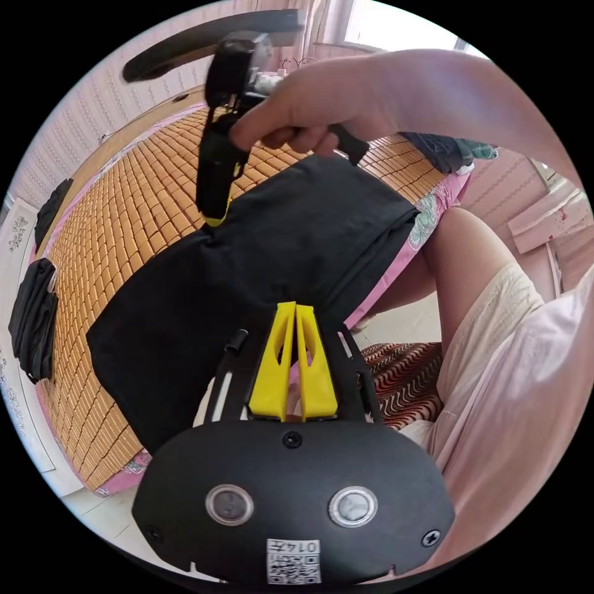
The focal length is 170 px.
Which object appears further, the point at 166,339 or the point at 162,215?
the point at 162,215

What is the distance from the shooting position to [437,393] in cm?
21.1

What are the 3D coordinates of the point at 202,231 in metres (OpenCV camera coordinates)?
(-0.132, -0.097, 0.206)

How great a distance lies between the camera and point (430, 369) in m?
0.279

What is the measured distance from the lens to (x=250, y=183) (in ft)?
0.794

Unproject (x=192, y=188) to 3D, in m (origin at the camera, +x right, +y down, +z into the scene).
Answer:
(-0.193, -0.207, 0.239)

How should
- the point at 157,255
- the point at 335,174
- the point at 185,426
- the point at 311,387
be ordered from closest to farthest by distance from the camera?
1. the point at 311,387
2. the point at 185,426
3. the point at 157,255
4. the point at 335,174

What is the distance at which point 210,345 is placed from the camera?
18.0 cm

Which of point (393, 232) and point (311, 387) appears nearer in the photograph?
point (311, 387)

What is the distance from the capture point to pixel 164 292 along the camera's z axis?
18.3 cm

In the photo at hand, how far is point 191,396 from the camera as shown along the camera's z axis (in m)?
0.167

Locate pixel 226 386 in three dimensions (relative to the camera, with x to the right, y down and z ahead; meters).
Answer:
(-0.031, 0.036, 0.066)

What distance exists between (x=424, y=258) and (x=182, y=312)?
475 mm

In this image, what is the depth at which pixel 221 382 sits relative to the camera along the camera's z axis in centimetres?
6.7

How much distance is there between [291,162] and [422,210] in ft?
0.891

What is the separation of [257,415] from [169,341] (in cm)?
18.1

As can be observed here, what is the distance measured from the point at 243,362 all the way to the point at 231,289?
135 mm

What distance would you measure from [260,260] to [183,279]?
10.3cm

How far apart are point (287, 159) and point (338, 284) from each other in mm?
257

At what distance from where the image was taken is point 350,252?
21.4 cm

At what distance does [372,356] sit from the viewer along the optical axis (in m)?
0.541

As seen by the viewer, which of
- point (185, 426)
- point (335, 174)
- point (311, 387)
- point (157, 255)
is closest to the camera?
point (311, 387)
